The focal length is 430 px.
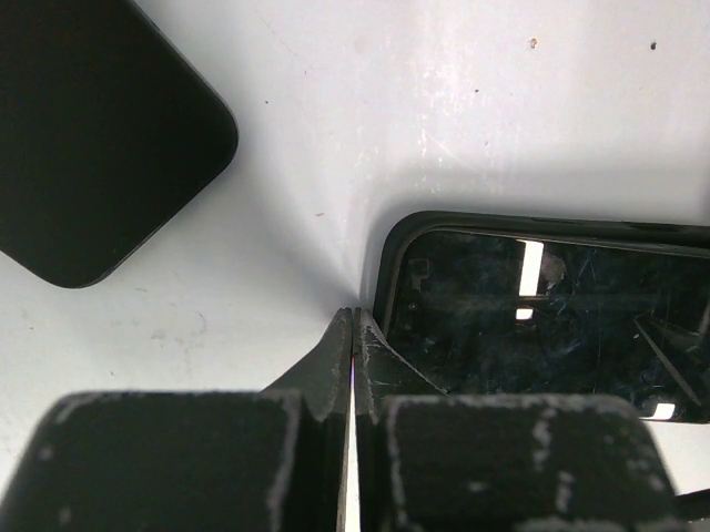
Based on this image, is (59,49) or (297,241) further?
(297,241)

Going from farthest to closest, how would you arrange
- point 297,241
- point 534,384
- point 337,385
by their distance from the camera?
point 534,384, point 297,241, point 337,385

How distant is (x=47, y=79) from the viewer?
0.333 ft

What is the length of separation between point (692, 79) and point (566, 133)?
4.5cm

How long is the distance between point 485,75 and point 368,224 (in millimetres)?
55

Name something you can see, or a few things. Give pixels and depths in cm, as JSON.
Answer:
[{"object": "phone", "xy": [555, 321], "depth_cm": 15.4}]

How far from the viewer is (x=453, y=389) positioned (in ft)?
0.519

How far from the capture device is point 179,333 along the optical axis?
142 millimetres

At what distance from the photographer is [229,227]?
13.0cm

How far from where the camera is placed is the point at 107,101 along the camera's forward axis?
0.106 m

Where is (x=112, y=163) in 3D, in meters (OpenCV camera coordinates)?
(-0.063, -0.026, 0.111)

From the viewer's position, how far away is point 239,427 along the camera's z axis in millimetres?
33

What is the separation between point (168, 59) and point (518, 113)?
99 millimetres

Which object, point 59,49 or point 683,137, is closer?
point 59,49

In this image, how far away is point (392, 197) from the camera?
0.136 m

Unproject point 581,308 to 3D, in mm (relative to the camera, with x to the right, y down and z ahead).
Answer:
(81, 16, 154)

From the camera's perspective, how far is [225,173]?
124mm

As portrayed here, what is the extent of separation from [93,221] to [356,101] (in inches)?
3.12
